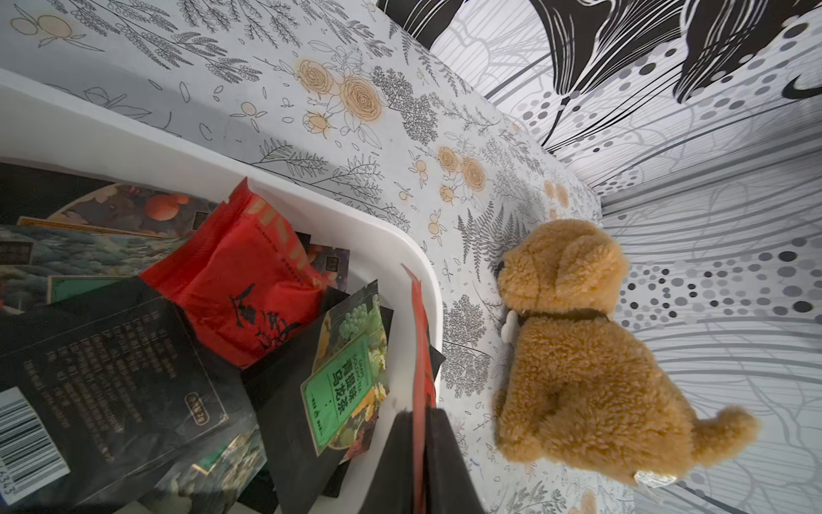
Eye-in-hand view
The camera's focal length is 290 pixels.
In the camera picture, the vertical way to aim at the red tea bag at column 241, row 279 is up.
Along the tool axis, the red tea bag at column 241, row 279 sits beyond the tool tip by 3.9 cm.
I need to move sideways to line up with the red tea bag at column 241, row 279, and the move is 7.0 cm to the left.
The lateral offset of the plush toy at column 595, row 411 from the gripper fingertips is 14.6 cm to the right.
Depth-wise, along the approach, the plush toy at column 595, row 411 lies in front of the fingers by 9.5 cm.
